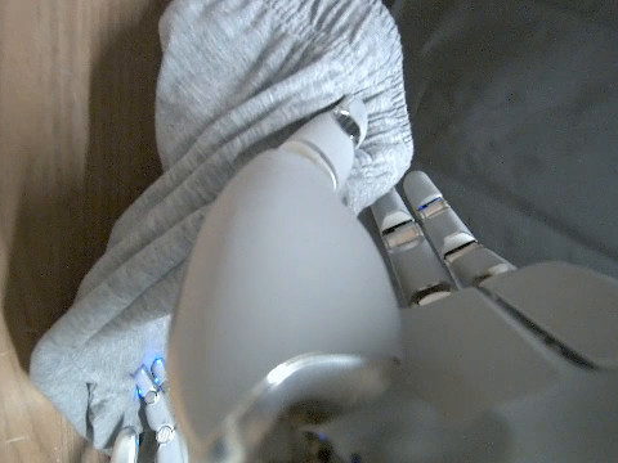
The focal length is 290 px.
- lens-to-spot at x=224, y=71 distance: 12.7 centimetres
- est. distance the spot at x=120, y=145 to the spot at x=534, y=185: 50.1 centimetres
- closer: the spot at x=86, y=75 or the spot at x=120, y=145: the spot at x=86, y=75
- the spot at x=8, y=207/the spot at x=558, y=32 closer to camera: the spot at x=8, y=207
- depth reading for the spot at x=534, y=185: 42.1 centimetres
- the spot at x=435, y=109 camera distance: 43.2 centimetres
